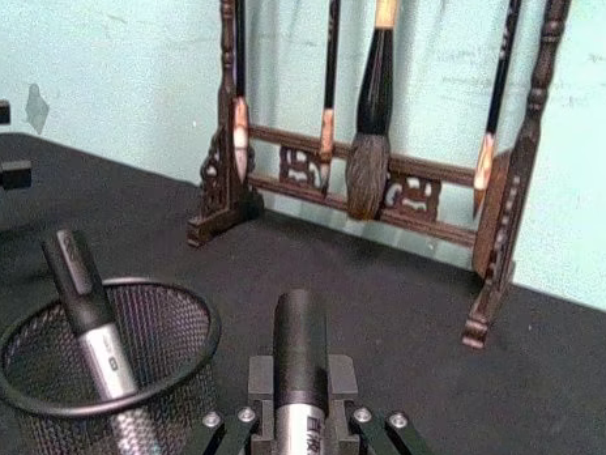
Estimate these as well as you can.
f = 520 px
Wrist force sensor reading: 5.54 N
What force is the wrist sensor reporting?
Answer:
5.54 N
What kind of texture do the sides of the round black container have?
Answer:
Wire mesh
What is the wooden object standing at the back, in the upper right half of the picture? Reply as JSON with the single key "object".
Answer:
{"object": "brush stand"}
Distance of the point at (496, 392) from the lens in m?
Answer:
0.318 m
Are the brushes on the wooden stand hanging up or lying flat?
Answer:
They are hanging up with their bristles pointing down.
